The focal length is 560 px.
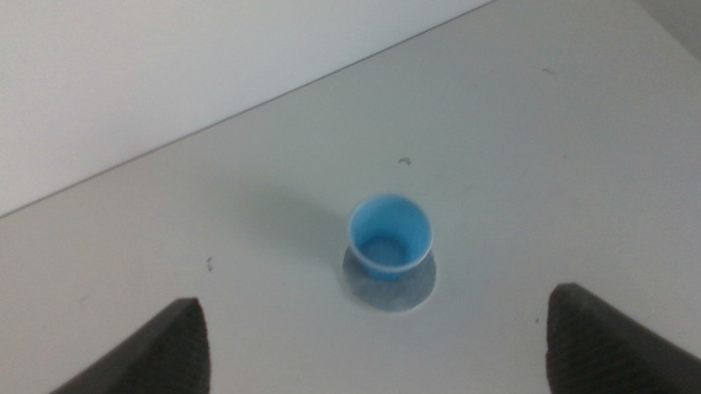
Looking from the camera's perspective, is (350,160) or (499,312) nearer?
(499,312)

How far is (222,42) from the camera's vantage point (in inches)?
20.28

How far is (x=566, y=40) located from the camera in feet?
2.329

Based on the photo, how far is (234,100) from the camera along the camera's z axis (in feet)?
1.936

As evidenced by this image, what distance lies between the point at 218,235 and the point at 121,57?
18.4cm

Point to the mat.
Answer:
(391,285)

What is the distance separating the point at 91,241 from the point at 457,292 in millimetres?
350

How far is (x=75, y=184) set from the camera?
0.563m

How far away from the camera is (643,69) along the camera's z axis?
2.254ft

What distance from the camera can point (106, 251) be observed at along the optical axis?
1.736 feet

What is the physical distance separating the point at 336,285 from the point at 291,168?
143 mm

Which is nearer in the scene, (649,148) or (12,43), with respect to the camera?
(12,43)

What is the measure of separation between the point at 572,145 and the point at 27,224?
1.870 ft

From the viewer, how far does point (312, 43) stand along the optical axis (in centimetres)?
58.6

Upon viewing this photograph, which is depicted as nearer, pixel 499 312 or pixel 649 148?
pixel 499 312

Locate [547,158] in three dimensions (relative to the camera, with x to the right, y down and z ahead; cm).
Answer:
(22.1, -4.3, 62.0)

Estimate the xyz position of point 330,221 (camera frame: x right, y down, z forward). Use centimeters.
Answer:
(-2.0, 2.5, 57.4)

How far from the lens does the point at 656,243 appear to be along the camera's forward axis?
22.39 inches
